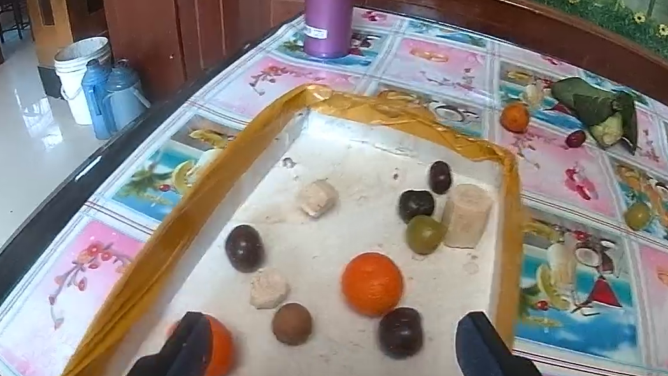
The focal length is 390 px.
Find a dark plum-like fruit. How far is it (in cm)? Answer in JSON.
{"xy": [401, 332], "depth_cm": 19.3}
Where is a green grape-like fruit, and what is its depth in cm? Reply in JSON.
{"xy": [426, 234], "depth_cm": 24.5}
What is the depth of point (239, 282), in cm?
22.9
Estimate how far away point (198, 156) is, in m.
0.31
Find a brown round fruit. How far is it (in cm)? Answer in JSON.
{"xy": [293, 324], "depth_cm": 19.7}
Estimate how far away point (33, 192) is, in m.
1.33
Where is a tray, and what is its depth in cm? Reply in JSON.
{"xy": [129, 284], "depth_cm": 17.6}
